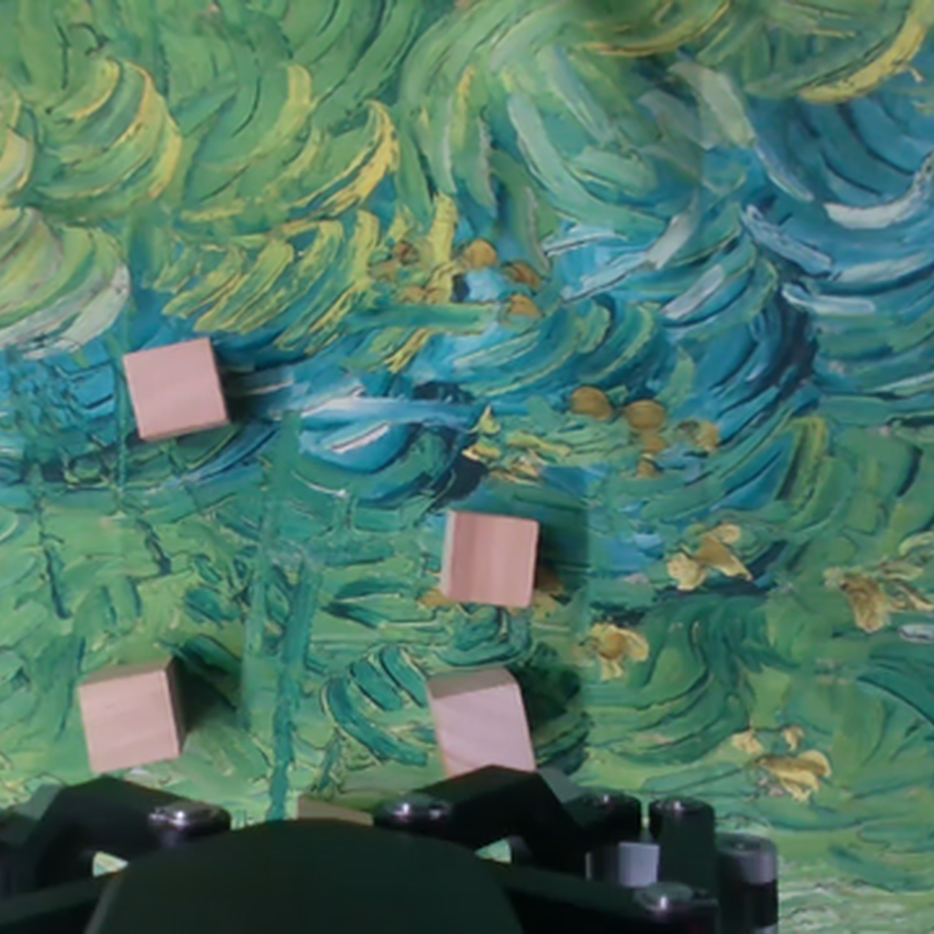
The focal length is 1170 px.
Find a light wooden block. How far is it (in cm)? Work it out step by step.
Position in the image: (483, 738)
Endpoints: (437, 730), (524, 717)
Size in the image = √((524 - 437)² + (730 - 717)²) = 88 px
Real size ≈ 3.0 cm
Depth = focal length × real size / size in the image = 1170 × 3.0 / 88 = 39.9 cm
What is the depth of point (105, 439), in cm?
42.3
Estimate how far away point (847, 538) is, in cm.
42.7
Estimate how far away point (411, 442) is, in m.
0.425
